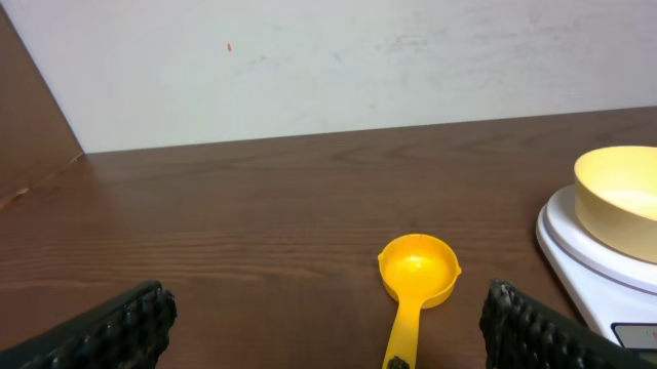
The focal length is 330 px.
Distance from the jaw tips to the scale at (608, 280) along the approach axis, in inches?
4.8 inches
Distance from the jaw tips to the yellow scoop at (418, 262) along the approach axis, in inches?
6.4 inches
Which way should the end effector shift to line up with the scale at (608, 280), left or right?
Right
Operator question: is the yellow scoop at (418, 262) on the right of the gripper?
Yes
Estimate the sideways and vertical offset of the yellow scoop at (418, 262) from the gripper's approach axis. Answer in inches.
Right by 3.1 inches and down by 4.6 inches
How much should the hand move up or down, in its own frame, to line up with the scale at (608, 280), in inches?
Down by 4.1 inches
